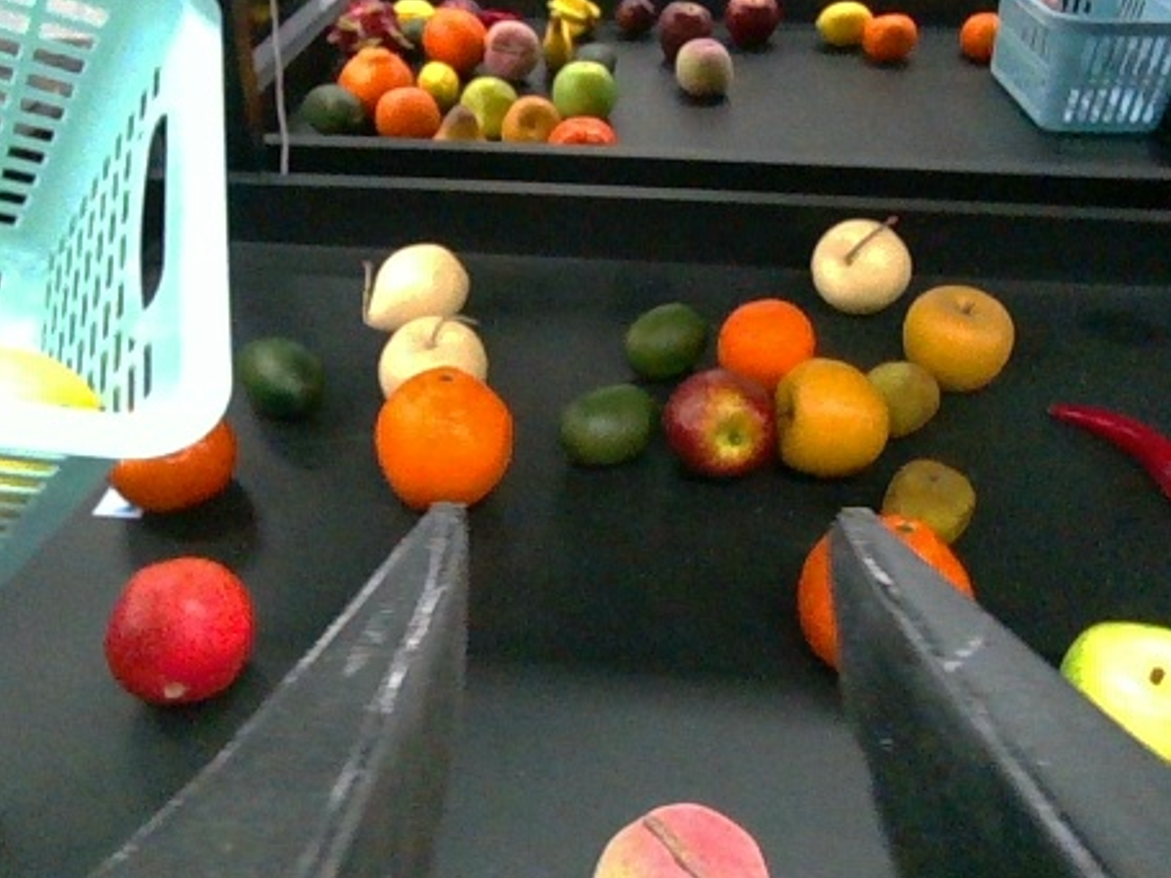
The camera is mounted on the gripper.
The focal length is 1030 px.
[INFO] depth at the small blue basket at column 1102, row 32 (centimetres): 138.9
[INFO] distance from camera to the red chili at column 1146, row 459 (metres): 0.760
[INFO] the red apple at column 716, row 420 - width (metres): 0.077
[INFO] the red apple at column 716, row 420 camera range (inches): 29.1
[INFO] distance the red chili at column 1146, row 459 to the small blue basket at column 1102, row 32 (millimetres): 857
